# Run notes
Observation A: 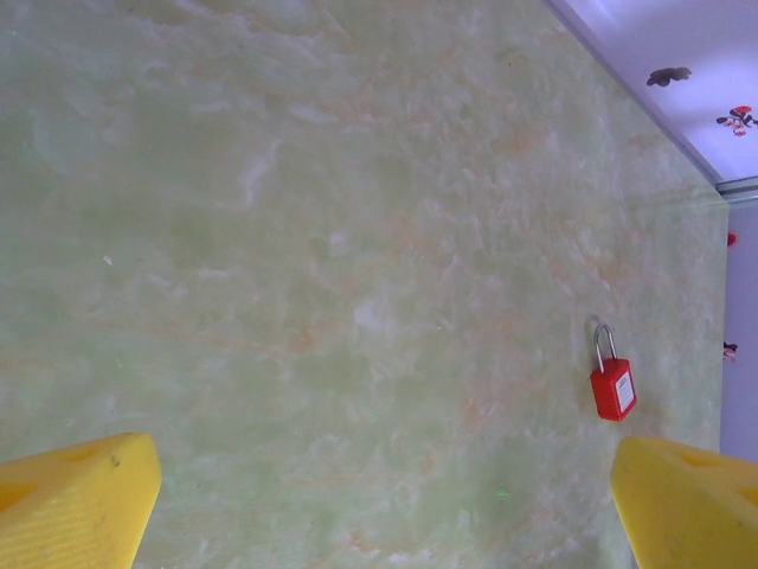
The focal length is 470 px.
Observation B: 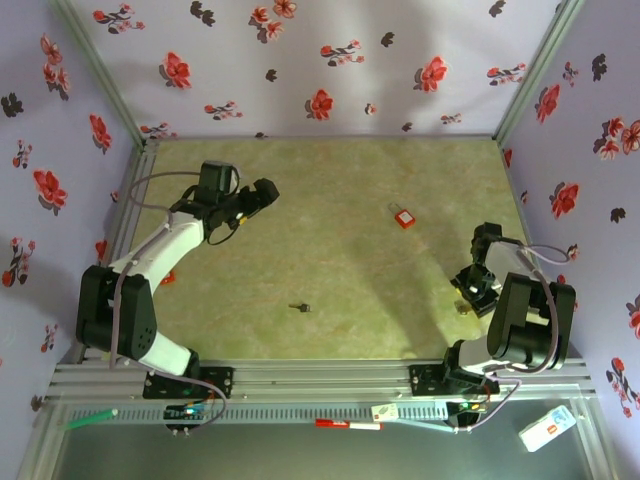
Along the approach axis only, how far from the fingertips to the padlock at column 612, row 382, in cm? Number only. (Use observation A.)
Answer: 25.3
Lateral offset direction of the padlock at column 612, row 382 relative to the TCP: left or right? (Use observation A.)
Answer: right
